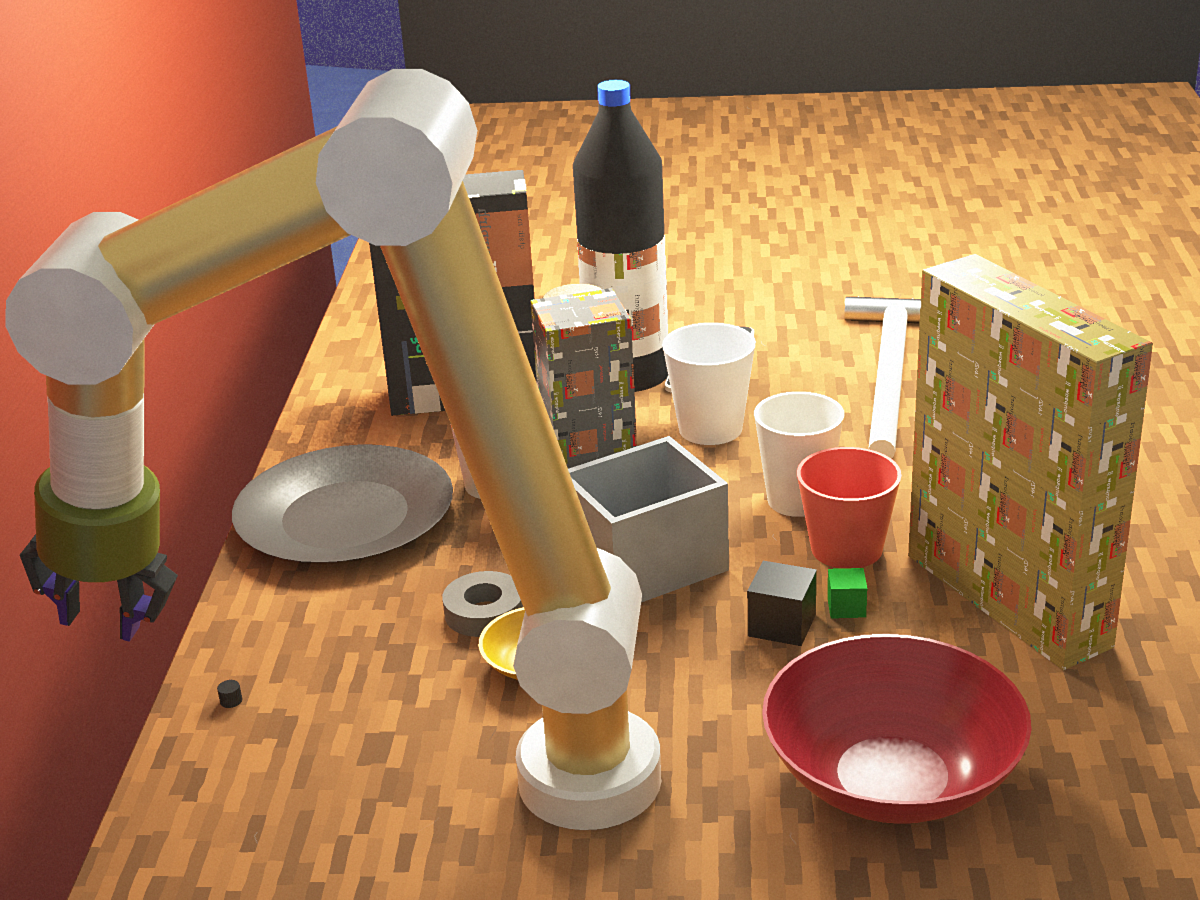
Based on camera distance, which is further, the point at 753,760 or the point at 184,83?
the point at 184,83

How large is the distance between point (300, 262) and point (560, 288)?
950mm

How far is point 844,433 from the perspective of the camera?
1.660m

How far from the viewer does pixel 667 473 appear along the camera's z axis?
4.943 ft

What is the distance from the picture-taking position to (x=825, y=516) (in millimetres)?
1432

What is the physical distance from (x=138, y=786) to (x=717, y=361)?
0.704 metres

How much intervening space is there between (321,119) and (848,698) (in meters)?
3.865

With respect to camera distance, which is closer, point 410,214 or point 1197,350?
point 410,214

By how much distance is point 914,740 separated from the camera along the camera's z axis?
1259mm

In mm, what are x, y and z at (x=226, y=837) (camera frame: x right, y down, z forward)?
(-265, 275, 1213)

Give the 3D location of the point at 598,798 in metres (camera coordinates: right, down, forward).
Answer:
(-0.001, 0.241, 1.182)

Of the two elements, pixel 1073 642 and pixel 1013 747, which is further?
pixel 1073 642

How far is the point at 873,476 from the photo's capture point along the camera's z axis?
1482 mm

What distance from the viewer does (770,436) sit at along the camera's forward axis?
4.904ft

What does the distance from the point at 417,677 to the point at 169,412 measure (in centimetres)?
68.4

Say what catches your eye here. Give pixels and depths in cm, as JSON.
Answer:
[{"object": "bin", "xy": [661, 530], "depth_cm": 141.0}, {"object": "cup", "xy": [791, 446], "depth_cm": 148.9}]

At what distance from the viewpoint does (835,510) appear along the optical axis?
1422 millimetres

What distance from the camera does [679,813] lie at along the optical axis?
121.0cm
